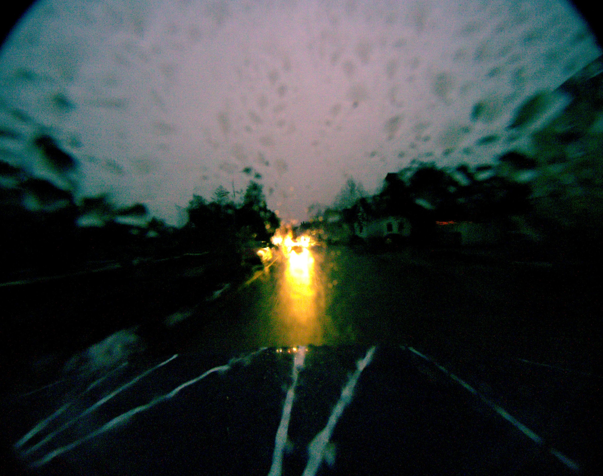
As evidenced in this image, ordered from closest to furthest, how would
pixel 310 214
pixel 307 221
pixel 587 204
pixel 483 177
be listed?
1. pixel 587 204
2. pixel 483 177
3. pixel 310 214
4. pixel 307 221

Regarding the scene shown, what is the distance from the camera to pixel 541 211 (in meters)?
13.3

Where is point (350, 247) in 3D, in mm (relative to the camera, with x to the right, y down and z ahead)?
(7350, 1050, 32213)

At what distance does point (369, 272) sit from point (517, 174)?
21153 millimetres

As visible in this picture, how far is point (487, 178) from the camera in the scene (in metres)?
20.9

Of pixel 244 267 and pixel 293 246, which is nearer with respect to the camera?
pixel 244 267

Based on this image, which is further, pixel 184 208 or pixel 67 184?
pixel 184 208

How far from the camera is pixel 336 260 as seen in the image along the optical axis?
622 inches

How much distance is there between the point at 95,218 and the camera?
56.7ft

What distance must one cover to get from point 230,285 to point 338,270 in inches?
222

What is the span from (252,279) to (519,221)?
25.4 metres

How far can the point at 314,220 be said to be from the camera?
77116mm

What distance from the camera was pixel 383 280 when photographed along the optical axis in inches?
321

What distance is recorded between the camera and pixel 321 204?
6522 cm

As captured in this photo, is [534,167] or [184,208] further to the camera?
[184,208]

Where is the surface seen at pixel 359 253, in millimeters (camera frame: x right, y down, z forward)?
(5681, 1327, 21266)

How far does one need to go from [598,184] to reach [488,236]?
8716 mm

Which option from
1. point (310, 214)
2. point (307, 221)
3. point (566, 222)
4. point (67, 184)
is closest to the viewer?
point (67, 184)

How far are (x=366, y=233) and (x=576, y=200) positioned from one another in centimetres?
3164

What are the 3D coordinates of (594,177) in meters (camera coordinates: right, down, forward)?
(14.96, -3.20, 10.84)

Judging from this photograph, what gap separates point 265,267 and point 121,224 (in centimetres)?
1323

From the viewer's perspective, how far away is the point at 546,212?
1305 cm

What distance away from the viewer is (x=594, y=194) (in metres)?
10.9
